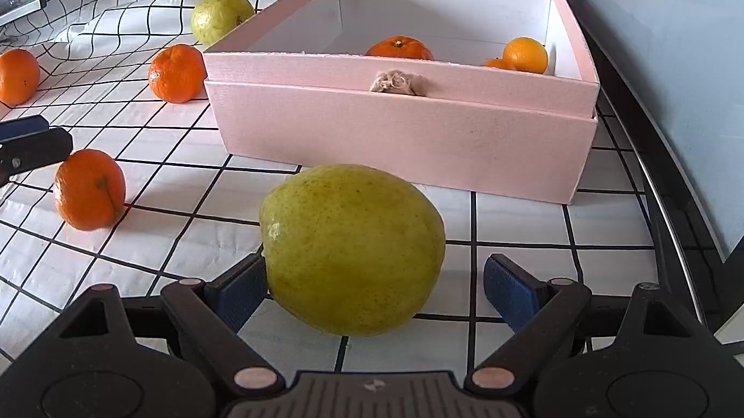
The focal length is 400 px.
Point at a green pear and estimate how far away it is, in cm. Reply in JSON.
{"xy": [353, 240], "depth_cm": 10.4}
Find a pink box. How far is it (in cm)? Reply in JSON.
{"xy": [287, 84], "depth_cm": 19.0}
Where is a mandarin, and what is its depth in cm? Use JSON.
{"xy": [176, 72], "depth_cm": 27.3}
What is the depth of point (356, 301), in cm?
10.4
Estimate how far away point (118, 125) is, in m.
0.28
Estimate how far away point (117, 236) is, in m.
0.19
